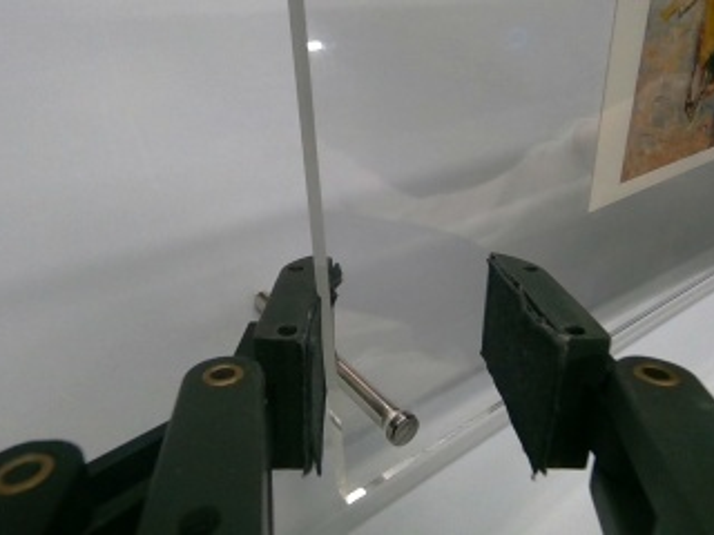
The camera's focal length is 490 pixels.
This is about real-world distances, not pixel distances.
Query: What's the straight distance from pixel 677,373 over to pixel 637,435?
Result: Approx. 0.016 m.
Query: What's the camera depth reading for pixel 677,373?
Result: Approx. 0.071 m.
Query: how far is it pixel 237,237 to pixel 139,368
Result: Approx. 0.055 m.
Query: pixel 637,435 vs pixel 237,237, which is further away
Result: Pixel 237,237.
Query: How much distance separates the camera from pixel 288,154?
Result: Approx. 0.197 m.
Query: What's the range from the camera to pixel 255,159?
Result: Approx. 0.191 m.
Query: Identify whichever of pixel 139,368 and pixel 108,502 lies farther from the camera.
Result: Pixel 139,368.
Query: Say how far pixel 255,159 is from pixel 108,502.
Result: Approx. 0.148 m.
